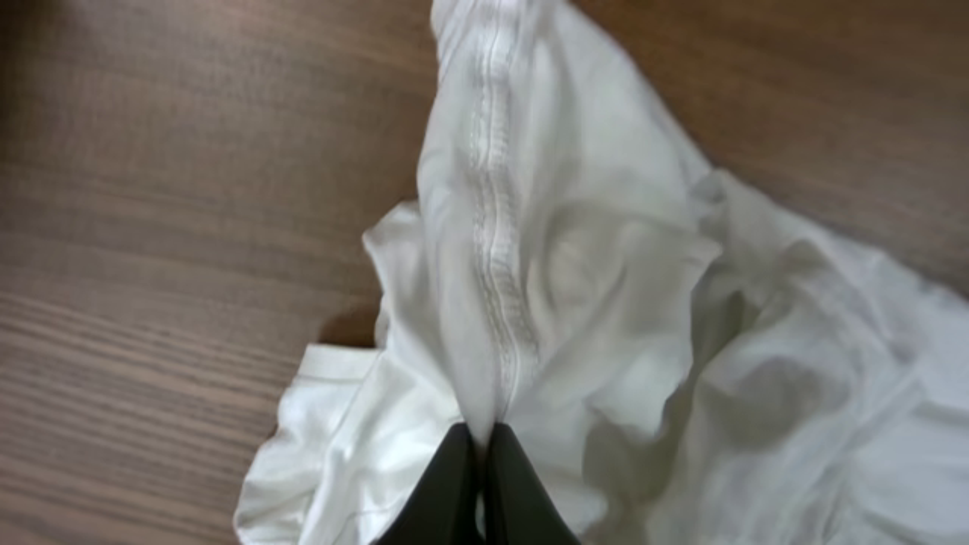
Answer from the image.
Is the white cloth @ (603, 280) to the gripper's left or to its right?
right
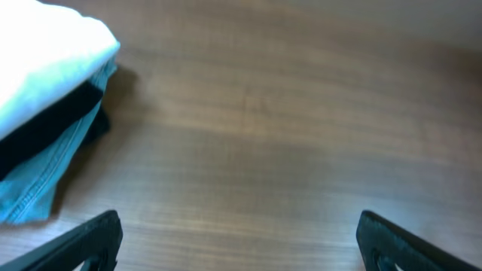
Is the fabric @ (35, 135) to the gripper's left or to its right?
left
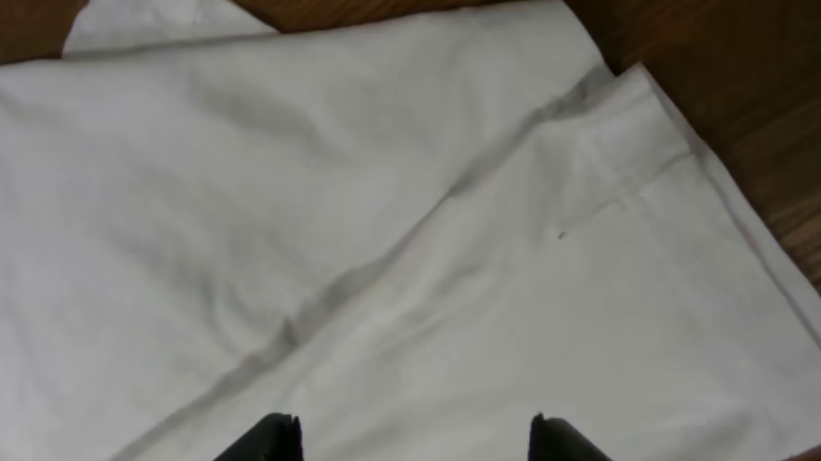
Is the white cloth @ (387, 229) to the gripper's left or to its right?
left
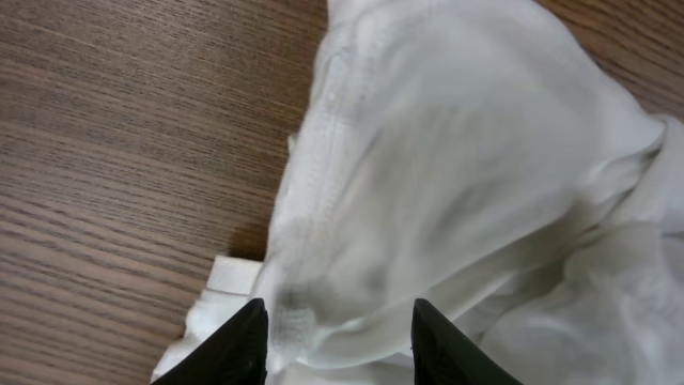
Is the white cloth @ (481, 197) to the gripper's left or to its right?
right
